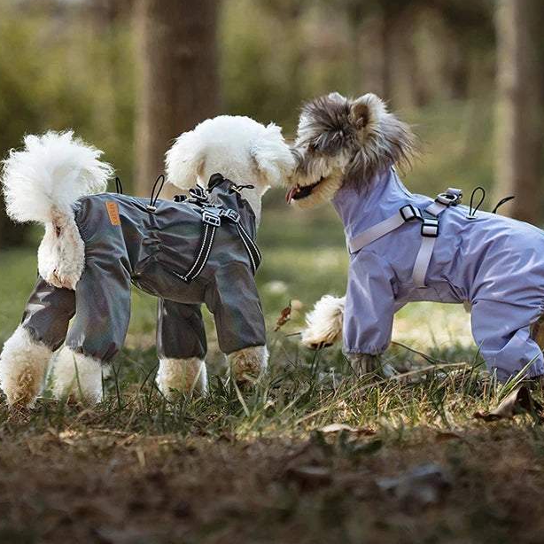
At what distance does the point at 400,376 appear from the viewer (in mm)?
3718

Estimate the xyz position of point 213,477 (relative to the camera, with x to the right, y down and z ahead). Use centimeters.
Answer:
(-16, 57, 260)

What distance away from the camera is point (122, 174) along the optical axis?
15950mm

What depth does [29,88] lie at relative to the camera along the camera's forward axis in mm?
13669

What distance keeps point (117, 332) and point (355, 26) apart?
74.2 feet

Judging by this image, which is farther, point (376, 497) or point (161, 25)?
point (161, 25)

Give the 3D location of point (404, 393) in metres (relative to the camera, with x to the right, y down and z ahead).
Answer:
(0.51, 0.47, 3.61)

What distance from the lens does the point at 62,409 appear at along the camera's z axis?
3.25 m

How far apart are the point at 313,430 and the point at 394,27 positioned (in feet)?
79.6

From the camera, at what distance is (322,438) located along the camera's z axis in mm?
2847

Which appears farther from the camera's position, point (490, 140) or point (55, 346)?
point (490, 140)

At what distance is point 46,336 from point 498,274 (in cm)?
177

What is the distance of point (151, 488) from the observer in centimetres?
250

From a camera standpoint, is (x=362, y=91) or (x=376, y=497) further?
(x=362, y=91)

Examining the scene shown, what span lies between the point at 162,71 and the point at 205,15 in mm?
578

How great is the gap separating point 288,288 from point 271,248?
5.66 metres

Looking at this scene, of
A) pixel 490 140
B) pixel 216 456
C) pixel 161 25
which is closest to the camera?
pixel 216 456

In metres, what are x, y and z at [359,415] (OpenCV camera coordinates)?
(0.31, 0.51, 3.31)

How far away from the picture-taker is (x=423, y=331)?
5983 millimetres

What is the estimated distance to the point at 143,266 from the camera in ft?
12.1

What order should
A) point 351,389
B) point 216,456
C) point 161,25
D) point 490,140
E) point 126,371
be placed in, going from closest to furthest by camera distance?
point 216,456 < point 351,389 < point 126,371 < point 161,25 < point 490,140

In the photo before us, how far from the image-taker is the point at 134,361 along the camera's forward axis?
4.54 m

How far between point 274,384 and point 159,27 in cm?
463
